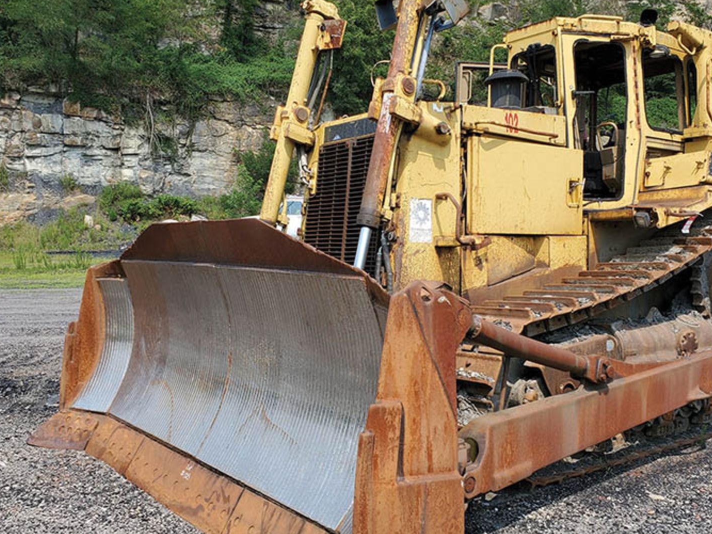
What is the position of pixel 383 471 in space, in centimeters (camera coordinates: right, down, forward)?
(10, 69, 214)

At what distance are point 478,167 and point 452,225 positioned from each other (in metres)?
0.42

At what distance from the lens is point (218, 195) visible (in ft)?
80.5

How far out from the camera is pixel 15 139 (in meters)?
22.9

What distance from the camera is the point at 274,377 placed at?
3164 mm

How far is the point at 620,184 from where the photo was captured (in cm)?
474

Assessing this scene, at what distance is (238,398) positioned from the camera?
332 cm

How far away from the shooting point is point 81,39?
79.4 feet

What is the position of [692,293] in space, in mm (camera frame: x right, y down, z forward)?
(2491, 198, 4593)

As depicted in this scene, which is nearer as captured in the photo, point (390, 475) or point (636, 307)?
point (390, 475)

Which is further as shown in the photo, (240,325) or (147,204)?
(147,204)

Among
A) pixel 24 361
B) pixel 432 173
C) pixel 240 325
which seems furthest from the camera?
pixel 24 361

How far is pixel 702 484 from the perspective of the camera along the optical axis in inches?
137

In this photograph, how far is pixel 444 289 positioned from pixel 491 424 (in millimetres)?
681

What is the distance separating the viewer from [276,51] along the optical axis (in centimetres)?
2854

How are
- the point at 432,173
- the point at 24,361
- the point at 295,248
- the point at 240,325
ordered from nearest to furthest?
1. the point at 295,248
2. the point at 240,325
3. the point at 432,173
4. the point at 24,361

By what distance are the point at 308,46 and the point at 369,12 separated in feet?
72.8

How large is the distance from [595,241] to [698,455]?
159 centimetres

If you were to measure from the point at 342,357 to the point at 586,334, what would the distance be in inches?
71.9

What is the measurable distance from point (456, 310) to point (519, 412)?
73 cm

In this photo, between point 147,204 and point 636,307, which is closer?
point 636,307

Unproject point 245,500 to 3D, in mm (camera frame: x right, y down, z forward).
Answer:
(-485, 1035, 2846)

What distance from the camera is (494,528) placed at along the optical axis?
9.75 ft
